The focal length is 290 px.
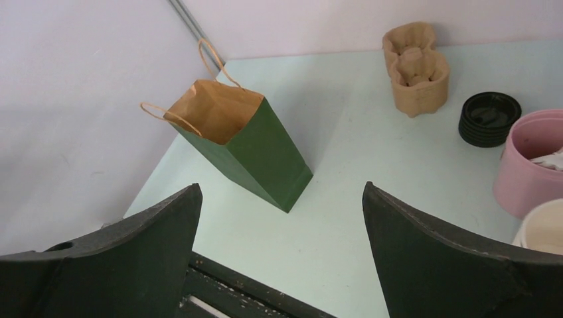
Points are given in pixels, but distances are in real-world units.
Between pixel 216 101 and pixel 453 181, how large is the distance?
0.520m

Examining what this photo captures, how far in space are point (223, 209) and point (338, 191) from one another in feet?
0.985

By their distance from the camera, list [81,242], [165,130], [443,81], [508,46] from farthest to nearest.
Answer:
[165,130] > [508,46] > [443,81] > [81,242]

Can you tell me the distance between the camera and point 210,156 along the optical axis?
2.025ft

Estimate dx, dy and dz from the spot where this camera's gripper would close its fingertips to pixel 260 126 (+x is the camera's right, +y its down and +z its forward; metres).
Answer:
(-0.039, -0.072, 0.344)

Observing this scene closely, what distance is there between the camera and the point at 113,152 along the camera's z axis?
89.3cm

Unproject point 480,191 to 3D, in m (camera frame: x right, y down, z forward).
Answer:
(0.359, 0.059, 0.518)

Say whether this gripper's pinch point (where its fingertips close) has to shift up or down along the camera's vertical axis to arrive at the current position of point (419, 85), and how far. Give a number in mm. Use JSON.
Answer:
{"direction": "up", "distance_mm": 162}

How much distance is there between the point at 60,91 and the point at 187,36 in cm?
46.9

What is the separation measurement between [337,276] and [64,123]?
31.72 inches

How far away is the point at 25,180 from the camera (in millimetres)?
723

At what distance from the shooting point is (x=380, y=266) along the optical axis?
0.121 m

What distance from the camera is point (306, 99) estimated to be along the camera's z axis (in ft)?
2.761

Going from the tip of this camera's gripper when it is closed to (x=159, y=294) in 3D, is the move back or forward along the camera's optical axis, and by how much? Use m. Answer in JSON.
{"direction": "back", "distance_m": 0.050}

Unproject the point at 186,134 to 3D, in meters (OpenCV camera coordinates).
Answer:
(-0.191, -0.049, 0.560)

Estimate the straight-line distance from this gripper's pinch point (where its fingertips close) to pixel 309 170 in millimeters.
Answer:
516

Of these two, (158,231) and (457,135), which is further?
(457,135)

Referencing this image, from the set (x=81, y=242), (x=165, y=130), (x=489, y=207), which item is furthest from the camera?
(x=165, y=130)

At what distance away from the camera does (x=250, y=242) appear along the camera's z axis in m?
0.651

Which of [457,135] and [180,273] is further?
[457,135]

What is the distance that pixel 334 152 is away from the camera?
0.696 meters

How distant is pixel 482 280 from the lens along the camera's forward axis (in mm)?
60

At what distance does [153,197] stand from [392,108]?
72.8 centimetres

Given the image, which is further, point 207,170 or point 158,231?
point 207,170

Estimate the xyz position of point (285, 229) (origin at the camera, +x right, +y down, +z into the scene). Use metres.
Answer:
(0.003, 0.156, 0.634)

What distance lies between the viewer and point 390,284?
4.33 inches

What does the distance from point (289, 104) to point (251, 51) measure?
0.342 m
